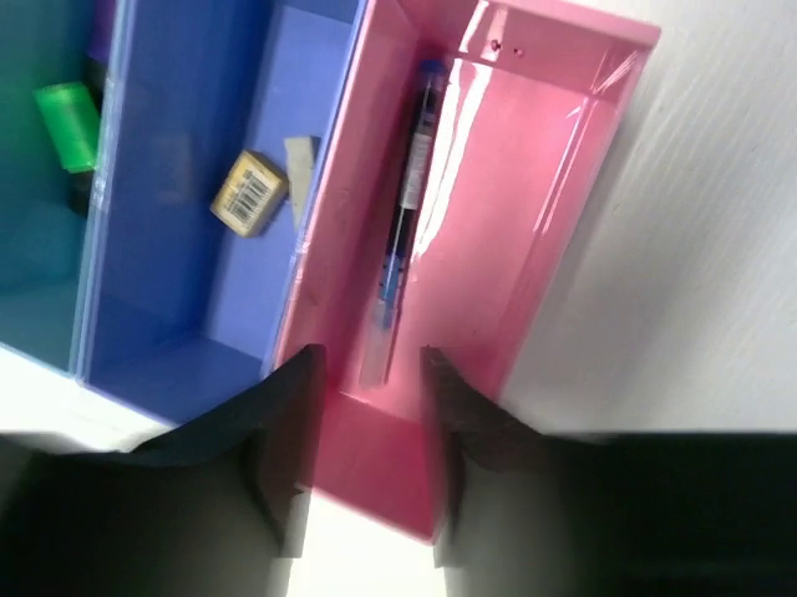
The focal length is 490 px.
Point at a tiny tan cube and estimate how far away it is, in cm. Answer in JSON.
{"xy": [253, 192], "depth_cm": 21.1}
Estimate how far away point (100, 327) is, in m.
0.185
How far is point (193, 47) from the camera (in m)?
0.176
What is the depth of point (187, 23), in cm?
16.9
